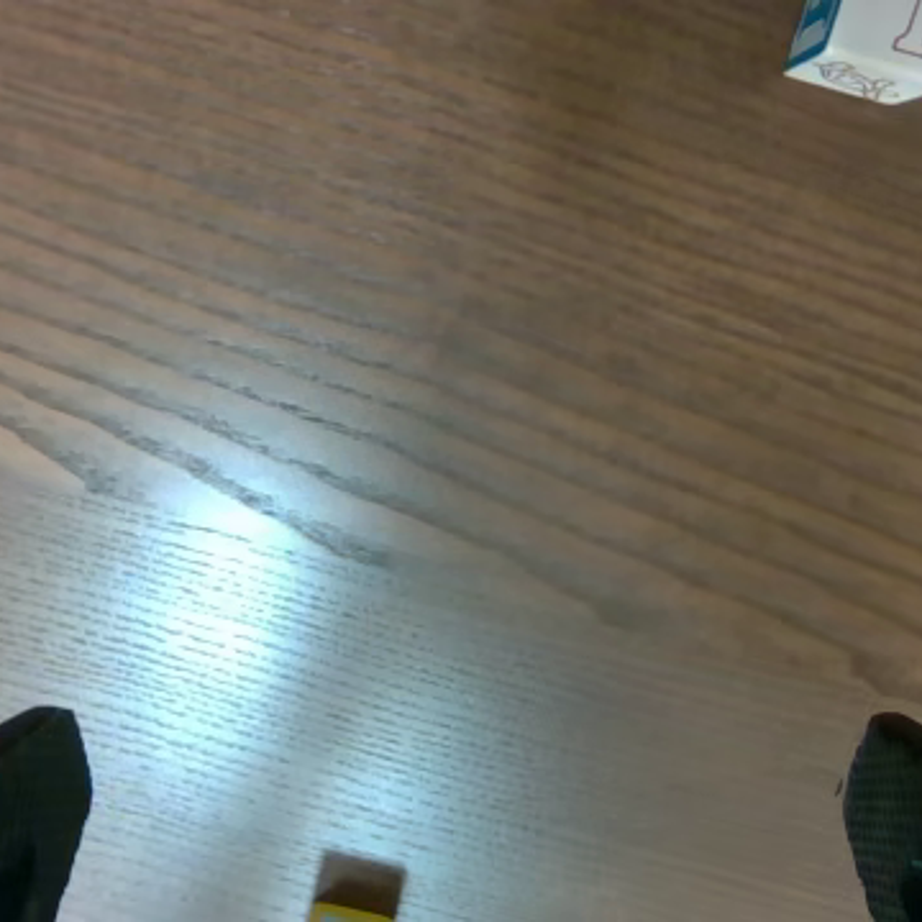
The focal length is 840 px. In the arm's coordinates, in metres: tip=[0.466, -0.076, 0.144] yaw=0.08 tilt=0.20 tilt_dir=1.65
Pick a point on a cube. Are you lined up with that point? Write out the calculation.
Cube: at (877, 49)
Where the gripper would land: (456, 446)
Offset right in the picture ≈ 0.093 m
Offset up in the picture ≈ 0.100 m
Picture right, in the arm's axes = (cos(yaw), sin(yaw)) = (cos(0.08), sin(0.08)) = (0.997, 0.080)
Picture up, in the arm's axes = (-sin(yaw), cos(yaw)) = (-0.080, 0.997)
Move = offset right * picture right + offset up * picture up = 0.093 * (0.997, 0.080) + 0.100 * (-0.080, 0.997) = (0.085, 0.107) m
New position = tip + move = (0.466, -0.076) + (0.085, 0.107) = (0.551, 0.031) m
Distance to move = sqrt(0.085^2 + 0.107^2) = 0.137 m
Lined up (within 0.02 m)? 0.137 >= 0.02, so no
